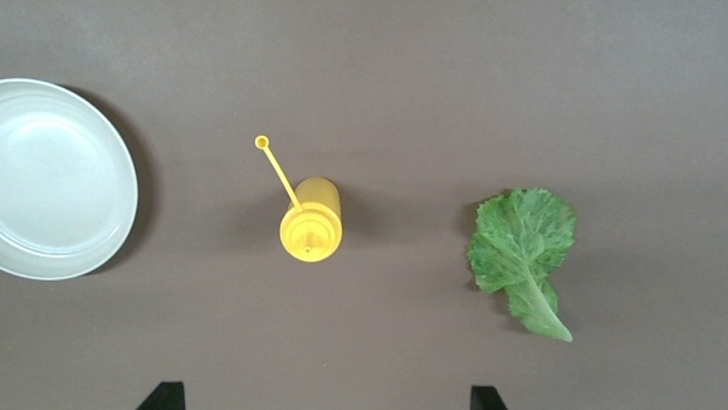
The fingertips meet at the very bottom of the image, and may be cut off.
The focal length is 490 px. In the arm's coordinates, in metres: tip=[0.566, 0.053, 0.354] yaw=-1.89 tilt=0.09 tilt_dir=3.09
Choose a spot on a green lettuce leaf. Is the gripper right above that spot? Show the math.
Green lettuce leaf: pixel (521, 242)
Spot straight below the gripper: (340, 243)
Gap right in the image ≈ 0.186 m
Gap up in the image ≈ -0.036 m
Image right, in the arm's axes = (cos(yaw), sin(yaw)) = (cos(-1.89), sin(-1.89)) = (-0.314, -0.949)
Image up, in the arm's axes = (-sin(yaw), cos(yaw)) = (0.949, -0.314)
Move = gap right * image right + gap up * image up = 0.186 * (-0.314, -0.949) + (-0.036) * (0.949, -0.314) = (-0.093, -0.165) m
Goal = tip + move = (0.566, 0.053) + (-0.093, -0.165) = (0.473, -0.112) m
Length of the move = sqrt((-0.093)^2 + (-0.165)^2) = 0.189 m
Lined up (within 0.02 m)? 0.189 >= 0.02, so no
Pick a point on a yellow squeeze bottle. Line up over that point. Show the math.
Yellow squeeze bottle: pixel (312, 220)
Spot straight below the gripper: (340, 243)
Gap right in the image ≈ -0.020 m
Gap up in the image ≈ 0.019 m
Image right, in the arm's axes = (cos(yaw), sin(yaw)) = (cos(-1.89), sin(-1.89)) = (-0.314, -0.949)
Image up, in the arm's axes = (-sin(yaw), cos(yaw)) = (0.949, -0.314)
Move = gap right * image right + gap up * image up = -0.020 * (-0.314, -0.949) + 0.019 * (0.949, -0.314) = (0.024, 0.013) m
Goal = tip + move = (0.566, 0.053) + (0.024, 0.013) = (0.590, 0.066) m
Length of the move = sqrt(0.024^2 + 0.013^2) = 0.027 m
Lined up before the move (within 0.02 m)? 0.027 >= 0.02, so no
